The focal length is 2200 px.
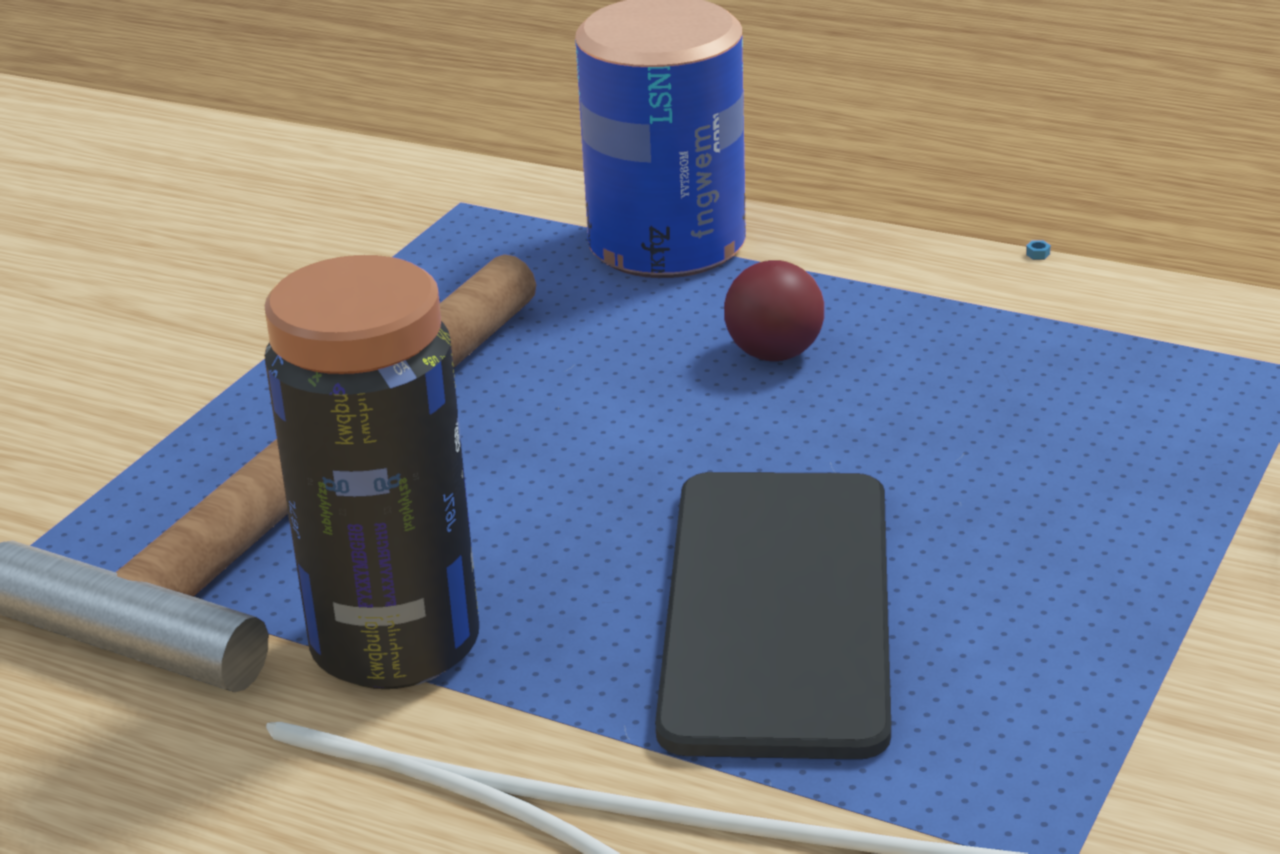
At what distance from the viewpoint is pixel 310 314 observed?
0.691 m

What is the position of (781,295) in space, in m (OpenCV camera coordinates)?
(0.059, -0.054, 0.908)

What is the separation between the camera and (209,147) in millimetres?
1147

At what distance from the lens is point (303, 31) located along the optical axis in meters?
3.318

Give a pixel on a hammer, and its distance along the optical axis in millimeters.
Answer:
[208,542], 801 millimeters

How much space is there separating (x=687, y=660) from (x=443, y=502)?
101mm

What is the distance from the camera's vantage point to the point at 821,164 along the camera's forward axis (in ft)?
9.346

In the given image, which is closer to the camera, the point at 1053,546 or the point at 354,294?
the point at 354,294

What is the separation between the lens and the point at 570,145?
9.616ft

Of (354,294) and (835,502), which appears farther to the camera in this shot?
(835,502)

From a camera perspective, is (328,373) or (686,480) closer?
(328,373)

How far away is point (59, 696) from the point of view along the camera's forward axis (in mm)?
763

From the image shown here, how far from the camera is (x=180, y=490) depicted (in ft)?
2.854

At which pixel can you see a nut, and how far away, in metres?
[1038, 250], 1.001 metres

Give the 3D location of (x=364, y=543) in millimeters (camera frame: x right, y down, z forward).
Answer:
(-90, 38, 718)

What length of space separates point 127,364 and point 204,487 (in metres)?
0.113

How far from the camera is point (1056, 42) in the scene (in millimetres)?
3159

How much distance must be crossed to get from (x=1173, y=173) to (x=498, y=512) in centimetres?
209.9

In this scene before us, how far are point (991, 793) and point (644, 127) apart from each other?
1.231 feet
